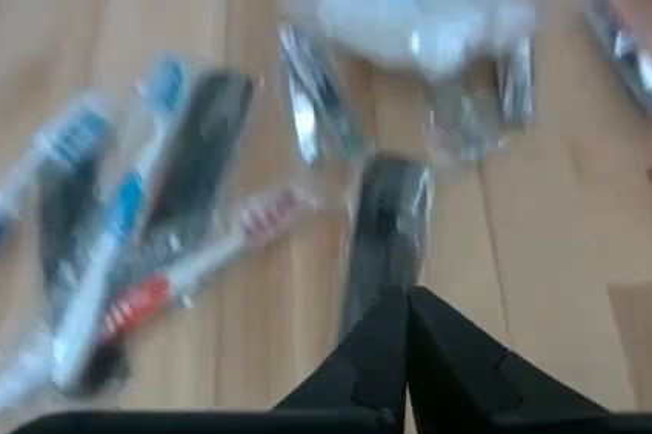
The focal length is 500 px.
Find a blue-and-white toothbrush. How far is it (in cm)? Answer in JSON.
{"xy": [166, 86], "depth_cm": 25.9}
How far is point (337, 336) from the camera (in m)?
0.20
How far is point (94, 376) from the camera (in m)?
0.21
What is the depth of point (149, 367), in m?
0.21
